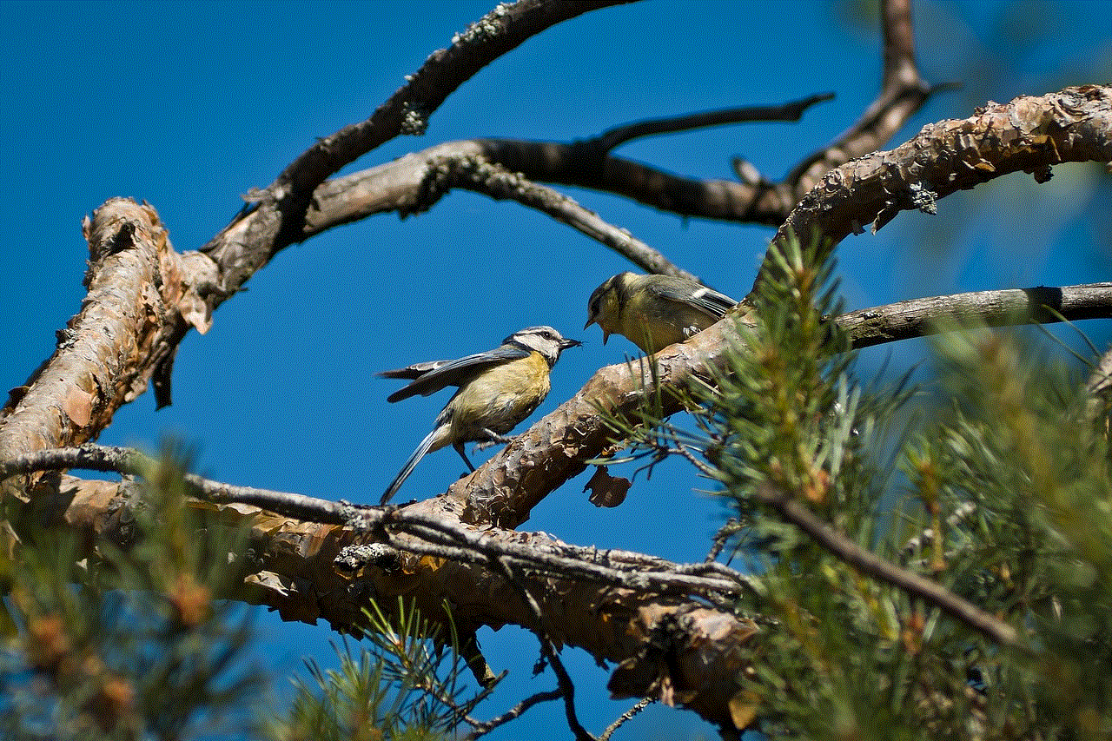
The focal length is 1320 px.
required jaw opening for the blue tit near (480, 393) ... 4.2 cm
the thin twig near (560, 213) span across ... 1.1 cm
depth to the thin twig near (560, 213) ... 57.9 cm
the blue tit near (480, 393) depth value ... 58.2 cm
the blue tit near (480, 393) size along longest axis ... 11.0 cm
